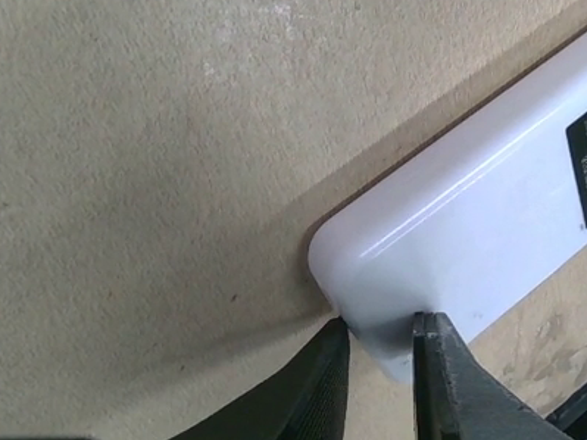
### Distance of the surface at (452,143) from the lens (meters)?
Maybe 0.14 meters.

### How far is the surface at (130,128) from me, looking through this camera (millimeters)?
It's about 117 millimeters away.

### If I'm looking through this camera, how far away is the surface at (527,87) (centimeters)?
Roughly 14 centimeters.

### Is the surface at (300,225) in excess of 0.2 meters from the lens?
no

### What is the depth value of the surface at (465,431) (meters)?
It's 0.08 meters away.

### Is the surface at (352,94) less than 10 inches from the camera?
yes

